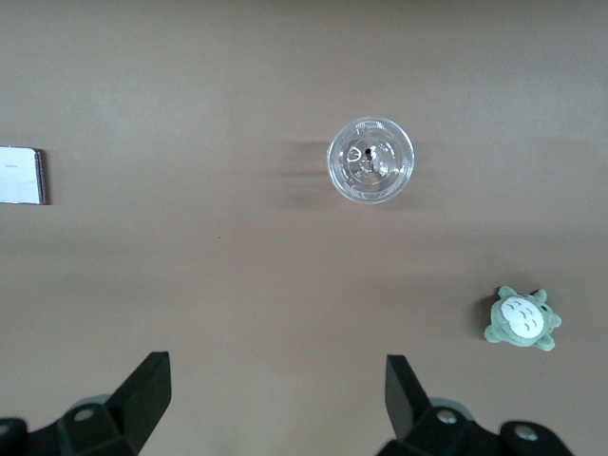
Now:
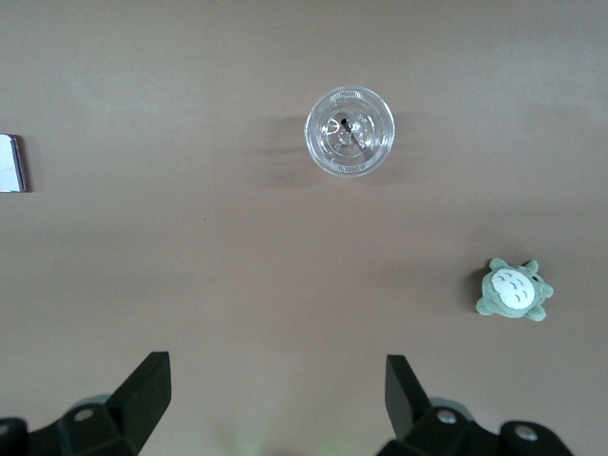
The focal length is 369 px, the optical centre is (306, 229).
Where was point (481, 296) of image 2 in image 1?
[489, 324]
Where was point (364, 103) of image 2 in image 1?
[386, 133]
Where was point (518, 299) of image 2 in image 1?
[527, 328]
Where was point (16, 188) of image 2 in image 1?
[36, 200]
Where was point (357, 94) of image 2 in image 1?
[379, 125]
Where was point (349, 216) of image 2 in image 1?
[361, 239]
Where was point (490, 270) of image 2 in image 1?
[499, 298]
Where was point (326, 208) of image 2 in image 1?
[339, 231]
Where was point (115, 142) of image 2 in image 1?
[136, 160]
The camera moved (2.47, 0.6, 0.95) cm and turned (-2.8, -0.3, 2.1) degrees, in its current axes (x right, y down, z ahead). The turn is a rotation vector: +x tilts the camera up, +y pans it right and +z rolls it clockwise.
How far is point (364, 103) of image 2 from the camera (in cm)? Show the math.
In image 1: (386, 133)
Lens distortion: small
Without the rotation = (386, 133) rotated by (2.8, 0.3, -2.1) degrees = (385, 110)
Shift in x = 385 − 364 = 21 px
Pixels from centre = 385 − 306 = 79 px
Depth = (focal length × move right − pixels from centre × move ahead) ÷ shift = (369 × 2.47 − 79 × 0.95) ÷ 21 = (911.43 − 75.05) ÷ 21 = 836.38 ÷ 21 = 39.8 cm
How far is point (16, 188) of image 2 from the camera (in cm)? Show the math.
In image 1: (36, 200)
Lens distortion: small
Without the rotation = (36, 200) rotated by (2.8, 0.3, -2.1) degrees = (37, 192)
Shift in x = 37 − 16 = 21 px
Pixels from centre = 37 − 306 = -269 px
Depth = (focal length × move right − pixels from centre × move ahead) ÷ shift = (369 × 2.47 − (-269) × 0.95) ÷ 21 = (911.43 − (-255.55)) ÷ 21 = 1166.98 ÷ 21 = 55.6 cm
